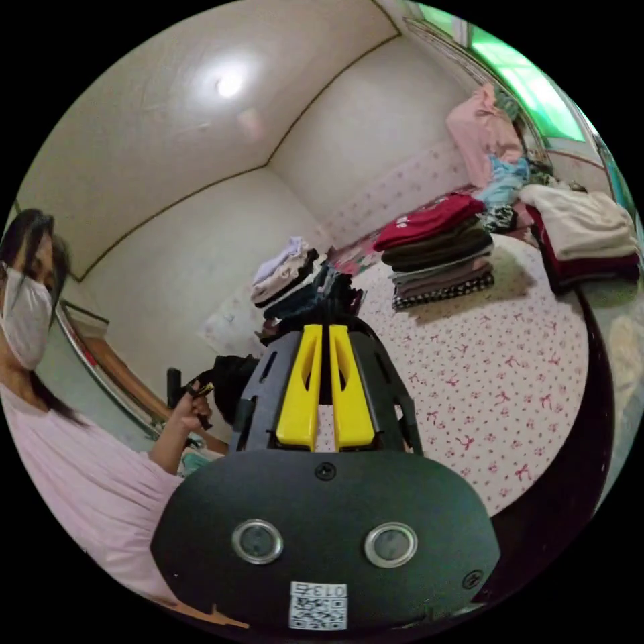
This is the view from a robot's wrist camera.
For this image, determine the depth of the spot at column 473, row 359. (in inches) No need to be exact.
15 inches.

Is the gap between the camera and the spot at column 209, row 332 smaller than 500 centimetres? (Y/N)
Y.

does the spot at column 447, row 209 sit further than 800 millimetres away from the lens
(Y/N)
N.

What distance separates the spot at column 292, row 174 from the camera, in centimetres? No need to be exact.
288 centimetres.

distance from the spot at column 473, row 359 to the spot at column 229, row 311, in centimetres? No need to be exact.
259 centimetres.

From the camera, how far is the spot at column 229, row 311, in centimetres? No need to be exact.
236 centimetres.

